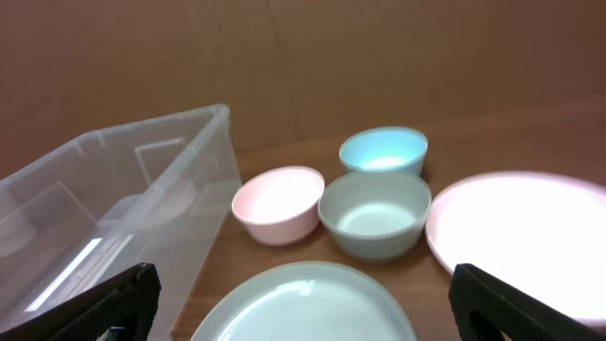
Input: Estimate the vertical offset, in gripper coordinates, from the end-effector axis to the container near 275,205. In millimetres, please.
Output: Down by 155 mm.
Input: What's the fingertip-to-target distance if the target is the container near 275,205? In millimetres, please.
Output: 342 mm.
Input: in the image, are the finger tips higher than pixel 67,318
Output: Yes.
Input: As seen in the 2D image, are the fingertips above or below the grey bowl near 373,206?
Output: Below.
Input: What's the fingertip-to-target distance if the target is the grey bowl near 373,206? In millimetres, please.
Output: 306 mm.
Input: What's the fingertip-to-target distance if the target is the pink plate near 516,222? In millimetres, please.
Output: 314 mm.
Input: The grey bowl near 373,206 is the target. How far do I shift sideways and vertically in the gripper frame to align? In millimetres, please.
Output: Right by 90 mm, down by 132 mm.
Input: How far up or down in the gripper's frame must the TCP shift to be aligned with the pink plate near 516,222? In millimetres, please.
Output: Down by 109 mm.
